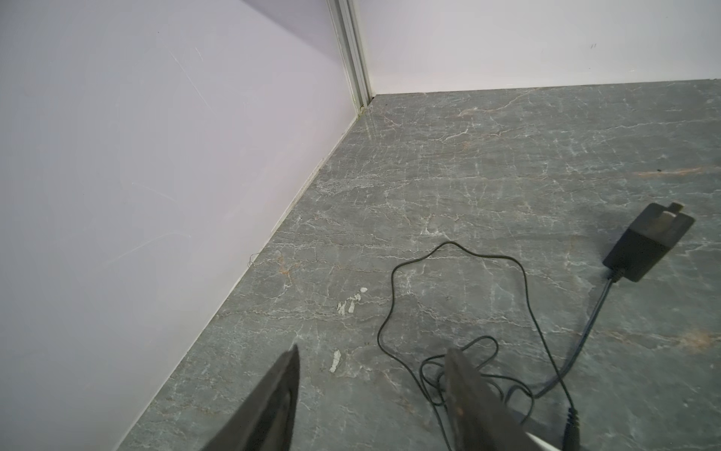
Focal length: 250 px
sensor-to-thin black power lead at <594, 314> distance	20 cm
pixel <281, 400>/pixel <324, 310> farther from lens	pixel <324, 310>
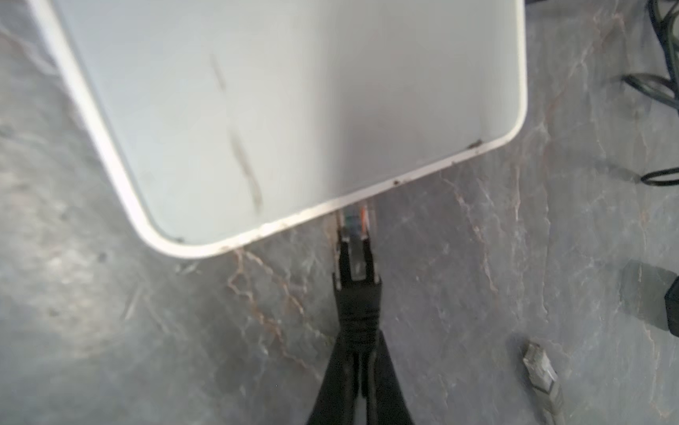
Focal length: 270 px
sensor-to-switch at <280, 88> distance	7 cm
pixel <125, 245>/pixel <555, 168> farther from lens	pixel <555, 168>
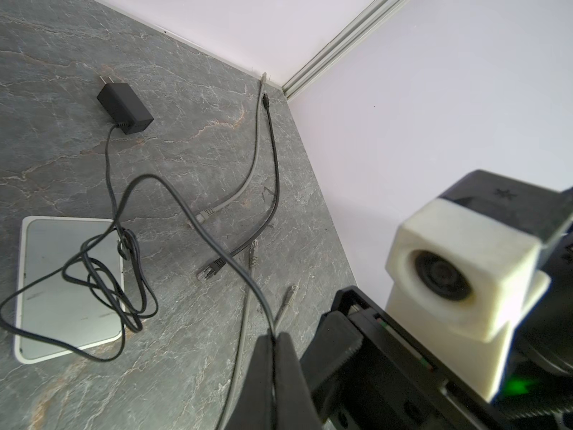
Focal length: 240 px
sensor-to-white box at <43, 309> distance	18 cm
pixel <456, 139>/the adapter at <124, 108> farther from lens	pixel <456, 139>
